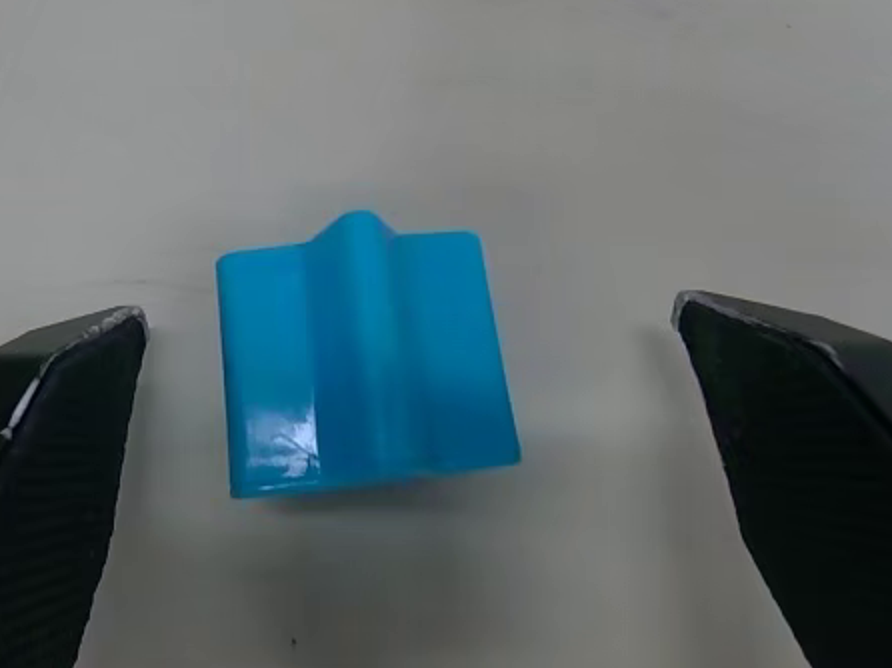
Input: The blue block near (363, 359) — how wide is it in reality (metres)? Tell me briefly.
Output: Approximately 0.031 meters.
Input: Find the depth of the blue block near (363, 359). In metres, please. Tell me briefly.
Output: Estimated at 0.084 meters.
